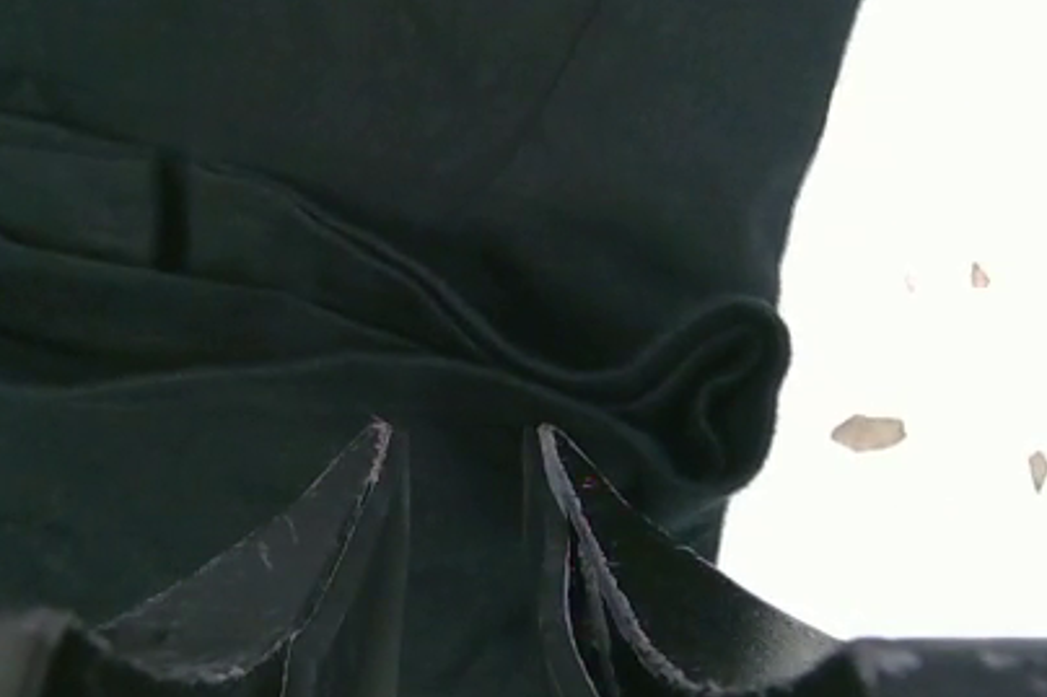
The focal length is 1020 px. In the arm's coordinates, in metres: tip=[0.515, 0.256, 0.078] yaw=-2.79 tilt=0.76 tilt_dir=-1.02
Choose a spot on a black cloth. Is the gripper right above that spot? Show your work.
Black cloth: pixel (187, 76)
Going straight down, the gripper lands at: (500, 398)
Offset right in the image ≈ -0.062 m
Offset up in the image ≈ 0.059 m
Image right, in the arm's axes = (cos(yaw), sin(yaw)) = (cos(-2.79), sin(-2.79)) = (-0.939, -0.344)
Image up, in the arm's axes = (-sin(yaw), cos(yaw)) = (0.344, -0.939)
Move = offset right * image right + offset up * image up = -0.062 * (-0.939, -0.344) + 0.059 * (0.344, -0.939) = (0.079, -0.034) m
Target = tip + move = (0.515, 0.256) + (0.079, -0.034) = (0.594, 0.222) m
Distance to move = sqrt(0.079^2 + (-0.034)^2) = 0.086 m
Lined up (within 0.02 m)? 0.086 >= 0.02, so no
